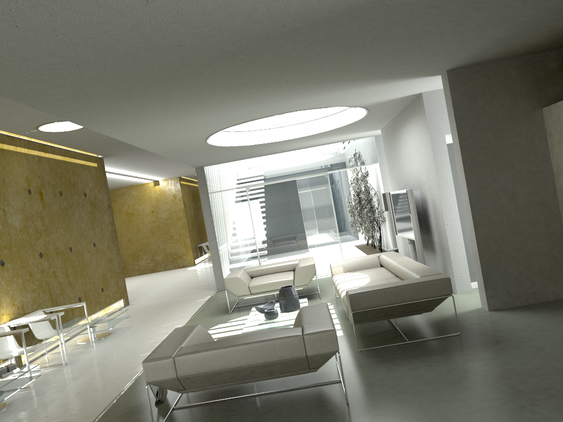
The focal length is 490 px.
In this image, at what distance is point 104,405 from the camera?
4.54m

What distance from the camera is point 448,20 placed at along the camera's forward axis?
3.68 m

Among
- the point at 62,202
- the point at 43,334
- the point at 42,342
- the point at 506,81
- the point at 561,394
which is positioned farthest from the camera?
the point at 62,202

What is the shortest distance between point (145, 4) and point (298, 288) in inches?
226

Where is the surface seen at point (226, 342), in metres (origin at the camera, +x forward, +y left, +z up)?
(3.74, 0.42, -1.01)

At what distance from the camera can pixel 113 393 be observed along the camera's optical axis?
4.85 meters

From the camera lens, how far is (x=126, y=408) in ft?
14.3

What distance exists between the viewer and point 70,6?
2444 millimetres

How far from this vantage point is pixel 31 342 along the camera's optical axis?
22.7ft

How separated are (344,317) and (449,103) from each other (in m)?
2.89

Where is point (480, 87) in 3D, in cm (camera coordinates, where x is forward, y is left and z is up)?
(536, -219, 136)

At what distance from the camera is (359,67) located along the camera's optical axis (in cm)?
461

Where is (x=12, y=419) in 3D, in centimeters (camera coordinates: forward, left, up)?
(460, 253, -197)

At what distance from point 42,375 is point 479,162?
5774mm

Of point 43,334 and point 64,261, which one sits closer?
point 43,334

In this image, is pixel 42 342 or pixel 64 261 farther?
pixel 64 261

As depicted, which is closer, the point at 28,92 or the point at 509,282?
the point at 28,92

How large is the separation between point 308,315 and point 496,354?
1600 mm

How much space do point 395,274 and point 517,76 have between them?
274 centimetres

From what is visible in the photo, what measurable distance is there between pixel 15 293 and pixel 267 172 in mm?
5401

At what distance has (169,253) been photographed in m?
17.8

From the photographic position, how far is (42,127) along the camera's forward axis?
733cm

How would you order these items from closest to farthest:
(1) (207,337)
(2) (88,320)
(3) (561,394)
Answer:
(3) (561,394), (1) (207,337), (2) (88,320)
